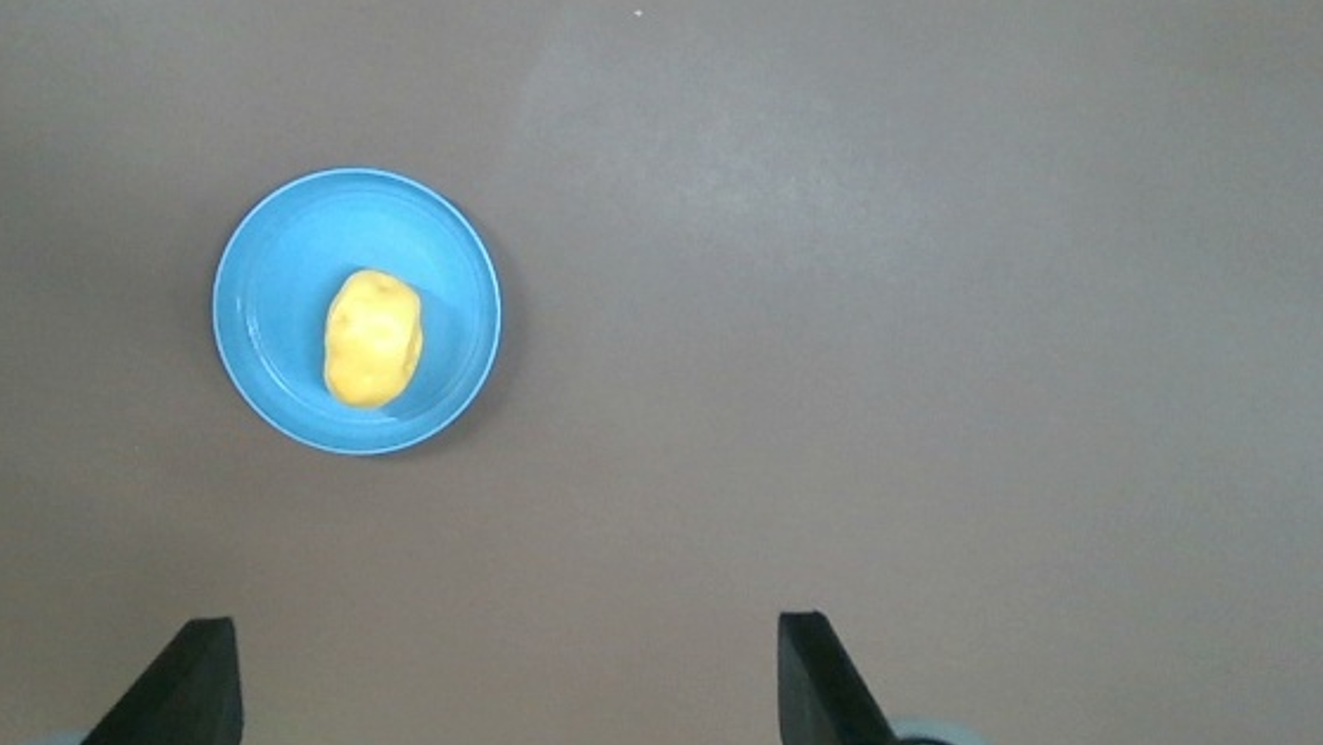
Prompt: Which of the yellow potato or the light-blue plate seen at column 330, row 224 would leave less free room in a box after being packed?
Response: The light-blue plate.

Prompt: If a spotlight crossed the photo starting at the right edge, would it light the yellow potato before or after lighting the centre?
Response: After.

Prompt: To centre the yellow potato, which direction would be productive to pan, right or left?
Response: Left.

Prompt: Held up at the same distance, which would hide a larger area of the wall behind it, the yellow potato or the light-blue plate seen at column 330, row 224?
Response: The light-blue plate.

